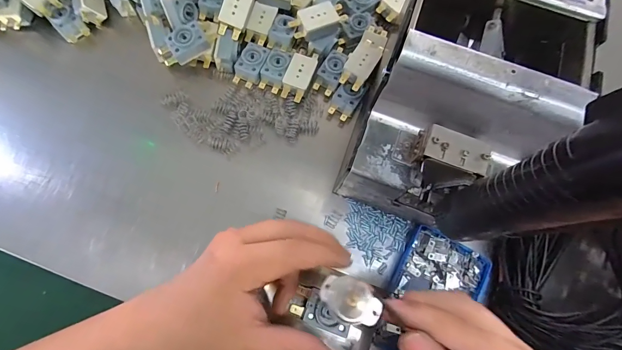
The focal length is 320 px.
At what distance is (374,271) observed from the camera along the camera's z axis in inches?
11.76

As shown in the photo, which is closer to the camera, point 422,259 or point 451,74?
point 451,74

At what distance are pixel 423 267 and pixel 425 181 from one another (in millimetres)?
96

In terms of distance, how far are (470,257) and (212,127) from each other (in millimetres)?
274

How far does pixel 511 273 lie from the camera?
0.29 m

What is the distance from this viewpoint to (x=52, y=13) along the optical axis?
329 mm

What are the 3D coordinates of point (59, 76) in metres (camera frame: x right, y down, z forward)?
(-0.285, -0.111, 0.353)

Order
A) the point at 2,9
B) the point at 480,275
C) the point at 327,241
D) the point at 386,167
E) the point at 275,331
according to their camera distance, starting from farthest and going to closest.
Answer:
the point at 2,9 → the point at 480,275 → the point at 386,167 → the point at 327,241 → the point at 275,331

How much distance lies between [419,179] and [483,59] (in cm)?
9.0

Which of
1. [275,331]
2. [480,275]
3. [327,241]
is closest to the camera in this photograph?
[275,331]

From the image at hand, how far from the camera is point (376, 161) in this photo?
0.25 m

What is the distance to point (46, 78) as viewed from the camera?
1.138 feet

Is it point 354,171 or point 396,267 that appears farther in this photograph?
point 396,267

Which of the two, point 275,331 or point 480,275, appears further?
point 480,275

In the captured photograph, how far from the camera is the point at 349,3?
0.37 metres

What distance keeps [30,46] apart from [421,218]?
0.46 meters

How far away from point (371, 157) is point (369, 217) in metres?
0.08

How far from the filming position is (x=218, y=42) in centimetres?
33.3

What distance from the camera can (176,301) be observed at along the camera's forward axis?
217mm

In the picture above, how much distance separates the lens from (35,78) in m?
0.34

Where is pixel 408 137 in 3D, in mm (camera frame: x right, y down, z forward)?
(75, -29, 254)

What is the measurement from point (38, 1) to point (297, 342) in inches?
16.31

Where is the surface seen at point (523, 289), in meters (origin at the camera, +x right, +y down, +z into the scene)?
(0.176, 0.094, 0.278)
